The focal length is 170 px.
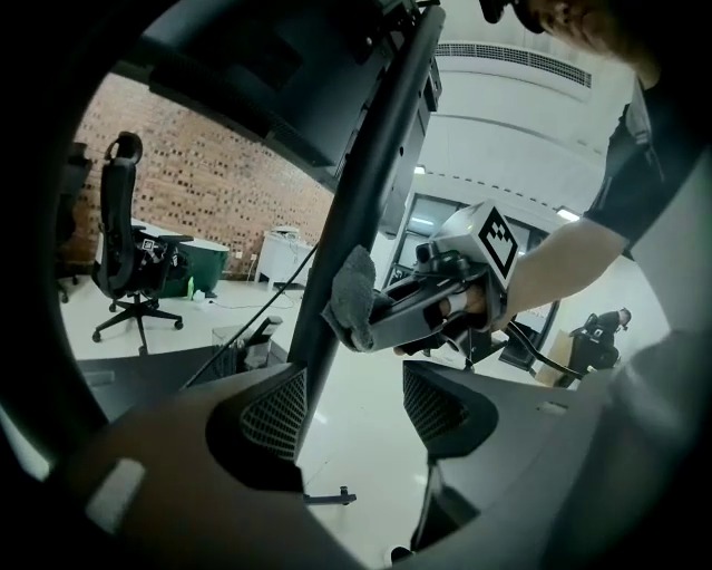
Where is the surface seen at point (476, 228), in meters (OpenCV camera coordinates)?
(0.105, -0.050, 0.125)

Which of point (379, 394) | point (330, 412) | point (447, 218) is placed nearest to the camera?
point (330, 412)

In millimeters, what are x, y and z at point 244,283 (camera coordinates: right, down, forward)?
(-1707, -12, 2313)

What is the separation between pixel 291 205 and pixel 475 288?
3.18 metres

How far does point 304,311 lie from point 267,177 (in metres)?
2.89

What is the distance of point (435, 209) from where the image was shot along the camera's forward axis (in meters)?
3.26

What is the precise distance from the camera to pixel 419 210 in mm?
3400

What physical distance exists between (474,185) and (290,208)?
3432 mm

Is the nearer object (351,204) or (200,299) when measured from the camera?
(351,204)

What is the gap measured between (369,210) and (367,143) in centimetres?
6.6

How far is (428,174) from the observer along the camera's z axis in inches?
113.62

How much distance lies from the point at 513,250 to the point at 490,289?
2.19 inches

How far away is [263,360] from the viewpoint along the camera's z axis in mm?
245

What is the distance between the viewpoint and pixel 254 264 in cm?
250.3

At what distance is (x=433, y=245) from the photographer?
6.86 inches

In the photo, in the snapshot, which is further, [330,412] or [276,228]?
[276,228]

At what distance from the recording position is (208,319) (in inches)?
47.27

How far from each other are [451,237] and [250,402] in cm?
18.6

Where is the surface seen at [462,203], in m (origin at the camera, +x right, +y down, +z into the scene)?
(2.219, -1.685, 2.942)

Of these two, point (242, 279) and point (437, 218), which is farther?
point (437, 218)

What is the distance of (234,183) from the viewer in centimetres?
174.5

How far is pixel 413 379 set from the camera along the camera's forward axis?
7.8 cm

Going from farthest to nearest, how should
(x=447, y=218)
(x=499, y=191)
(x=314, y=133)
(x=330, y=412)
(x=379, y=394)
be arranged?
(x=447, y=218), (x=499, y=191), (x=379, y=394), (x=330, y=412), (x=314, y=133)
